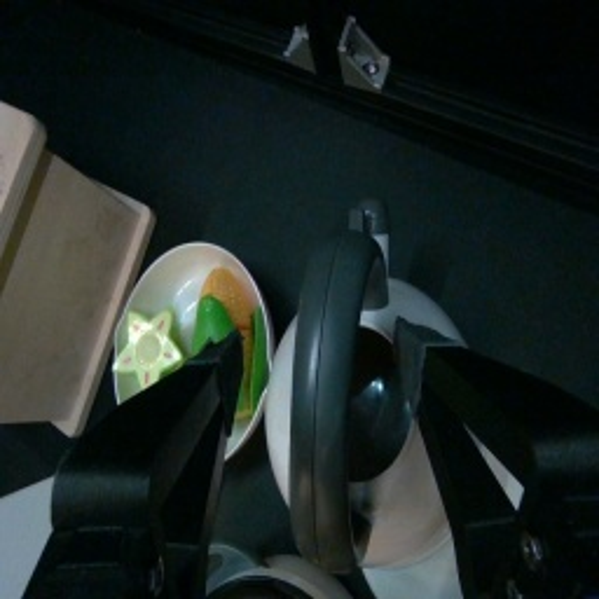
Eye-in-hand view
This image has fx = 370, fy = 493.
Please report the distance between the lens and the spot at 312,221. About 27.0 centimeters.
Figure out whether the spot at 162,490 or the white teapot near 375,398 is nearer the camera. The spot at 162,490.
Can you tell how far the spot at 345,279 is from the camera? About 13.0 centimeters.
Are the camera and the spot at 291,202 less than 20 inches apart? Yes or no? Yes.
